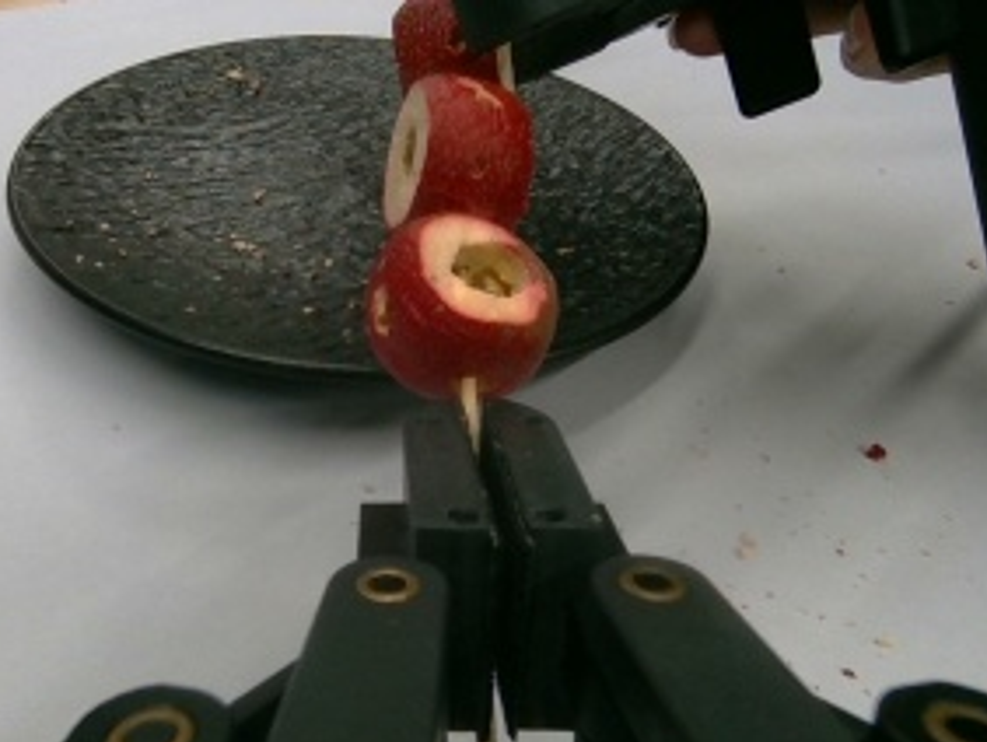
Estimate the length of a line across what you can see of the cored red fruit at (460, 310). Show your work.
Physical size ≈ 2.4 cm
Edges: (460, 215), (460, 386)
Size in the image = 386 - 215 = 171 px
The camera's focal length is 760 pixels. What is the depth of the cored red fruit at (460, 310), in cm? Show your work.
Depth = focal length * physical size / size in the image = 760 * 2.4 / 171 = 10.7 cm
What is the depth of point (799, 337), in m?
0.225
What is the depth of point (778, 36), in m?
0.201
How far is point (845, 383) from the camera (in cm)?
21.1
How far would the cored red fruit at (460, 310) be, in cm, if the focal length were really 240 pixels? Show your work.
Depth = focal length * physical size / size in the image = 240 * 2.4 / 171 = 3.4 cm
